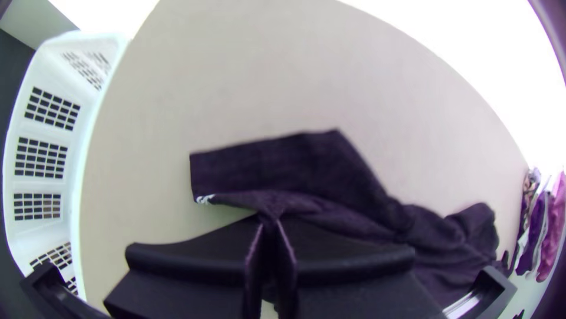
[request] the depth at the spot at (332,78)?
[reply] 17.2 cm
[request] the depth at the spot at (428,214)?
[reply] 16.7 cm
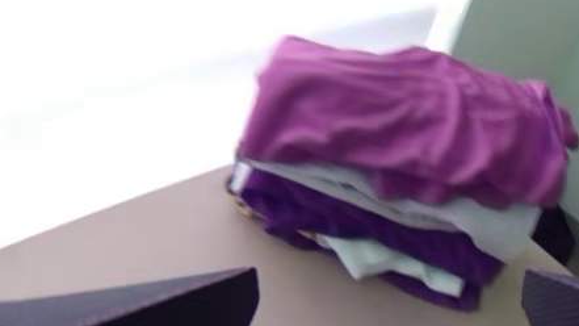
[request] the depth at the spot at (164,216)?
[reply] 54.2 cm
[request] the depth at the spot at (415,296)?
[reply] 48.8 cm
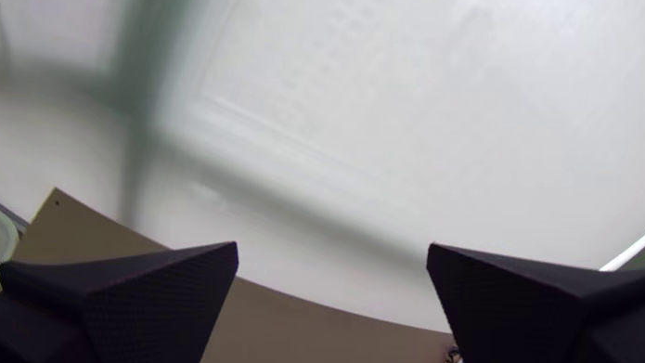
[request] the depth at the spot at (519,209)?
[reply] 53.8 cm
[request] the depth at the spot at (349,93)?
[reply] 39.4 cm
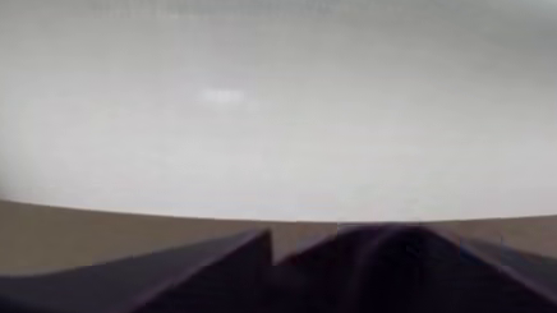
[request] the depth at the spot at (83,68)?
[reply] 28.5 cm
[request] the depth at the spot at (489,146)?
[reply] 37.7 cm
